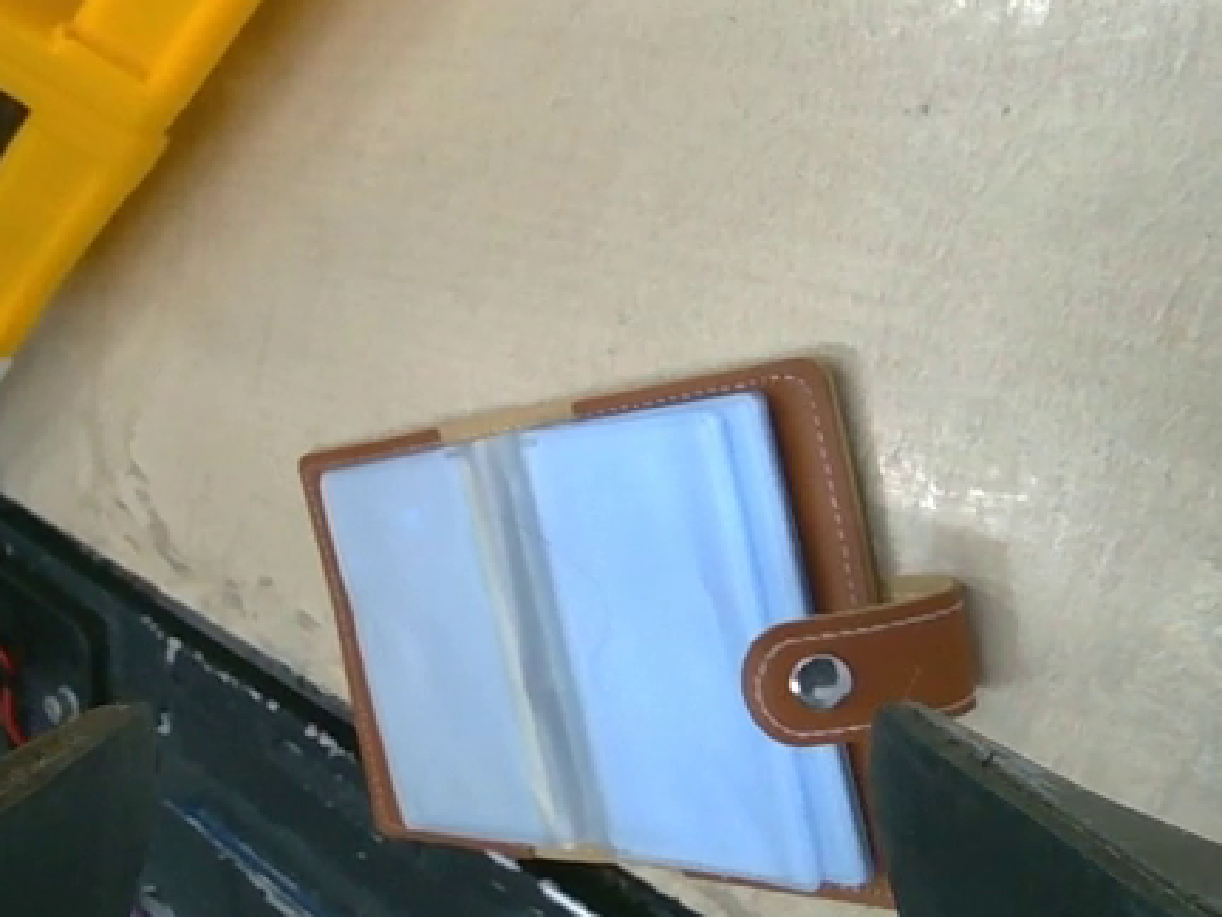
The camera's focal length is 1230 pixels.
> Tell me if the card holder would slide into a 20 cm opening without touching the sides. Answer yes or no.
yes
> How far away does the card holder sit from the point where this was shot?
Roughly 28.5 cm.
